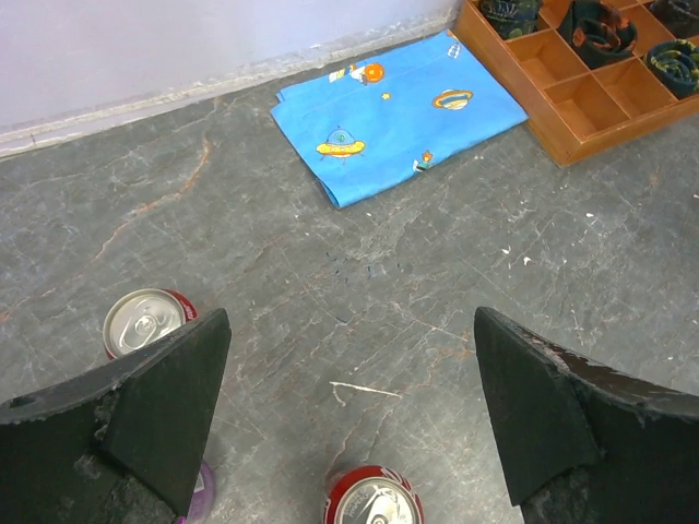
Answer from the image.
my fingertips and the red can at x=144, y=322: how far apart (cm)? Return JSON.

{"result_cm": 20.2}

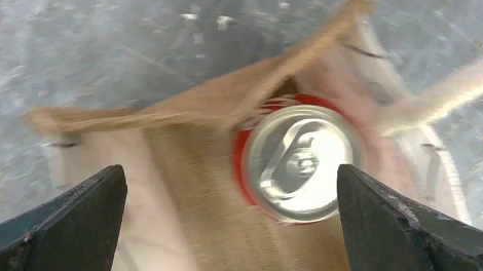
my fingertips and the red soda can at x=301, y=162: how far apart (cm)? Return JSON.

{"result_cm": 4.5}

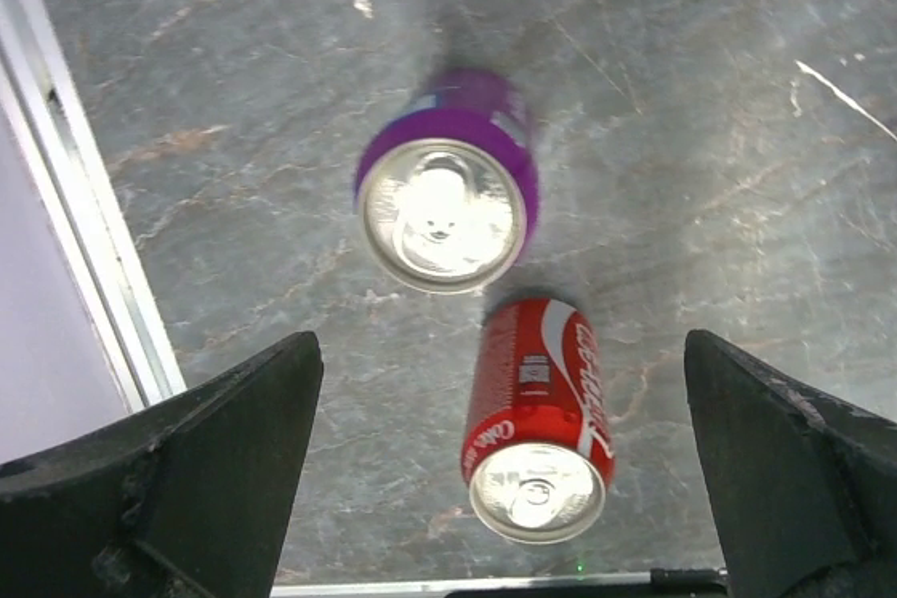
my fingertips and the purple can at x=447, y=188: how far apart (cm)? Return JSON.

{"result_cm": 6.3}

